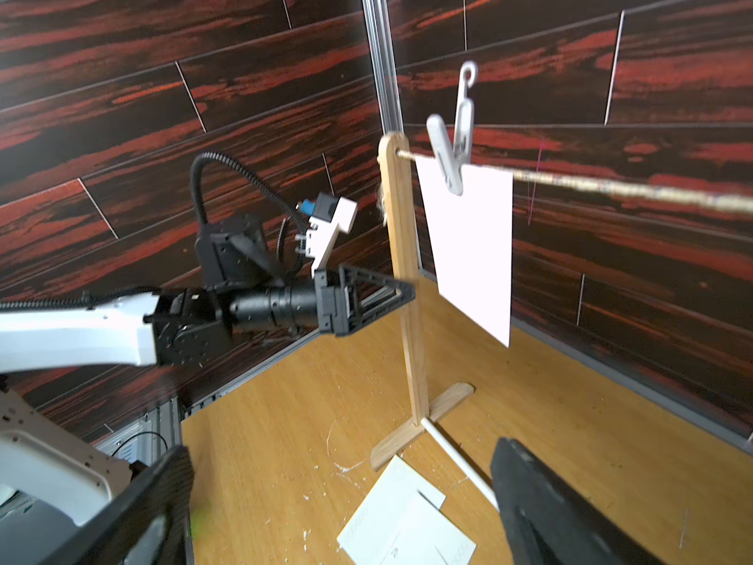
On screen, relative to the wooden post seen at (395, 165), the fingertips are lower.
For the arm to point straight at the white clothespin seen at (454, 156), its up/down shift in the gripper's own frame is 5.9 centimeters up.
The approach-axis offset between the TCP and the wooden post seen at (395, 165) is 27.7 centimeters.
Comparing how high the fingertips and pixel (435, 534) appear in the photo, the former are higher.
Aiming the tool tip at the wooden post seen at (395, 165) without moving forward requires 5.7 centimeters right and 4.1 centimeters up.
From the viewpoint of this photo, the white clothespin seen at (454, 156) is 24.4 centimeters away.
